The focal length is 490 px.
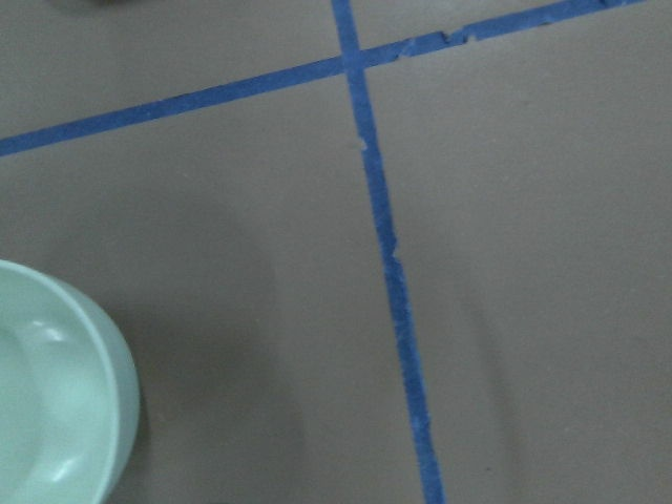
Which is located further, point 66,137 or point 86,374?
point 66,137

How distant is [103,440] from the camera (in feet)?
0.80

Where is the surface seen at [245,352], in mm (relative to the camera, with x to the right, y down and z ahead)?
(-47, 52, 250)

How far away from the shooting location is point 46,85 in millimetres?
274

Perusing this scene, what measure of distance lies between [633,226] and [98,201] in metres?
0.28

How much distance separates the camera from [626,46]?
24.1cm

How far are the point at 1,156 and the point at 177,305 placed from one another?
13.5cm

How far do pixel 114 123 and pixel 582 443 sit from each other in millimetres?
291

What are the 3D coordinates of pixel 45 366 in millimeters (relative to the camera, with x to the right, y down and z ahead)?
(-150, 60, 249)

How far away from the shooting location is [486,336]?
23.8 cm

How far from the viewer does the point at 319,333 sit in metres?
0.25

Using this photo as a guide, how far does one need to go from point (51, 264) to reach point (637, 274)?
0.991 ft

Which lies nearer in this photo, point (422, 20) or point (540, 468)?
point (540, 468)

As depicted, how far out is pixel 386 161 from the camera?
24.9 cm

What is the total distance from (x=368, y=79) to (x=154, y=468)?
23.0 centimetres

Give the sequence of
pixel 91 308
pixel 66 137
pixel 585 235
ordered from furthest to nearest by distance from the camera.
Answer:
1. pixel 66 137
2. pixel 585 235
3. pixel 91 308

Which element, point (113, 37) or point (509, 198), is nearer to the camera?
point (509, 198)

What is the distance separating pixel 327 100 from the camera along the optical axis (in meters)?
0.26

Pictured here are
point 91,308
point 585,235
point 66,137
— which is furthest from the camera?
point 66,137

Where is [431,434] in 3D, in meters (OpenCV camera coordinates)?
(0.046, 0.090, 0.237)

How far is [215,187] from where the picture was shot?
0.26m

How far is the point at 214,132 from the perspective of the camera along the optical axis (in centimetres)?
26.0

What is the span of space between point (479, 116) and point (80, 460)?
0.866 ft
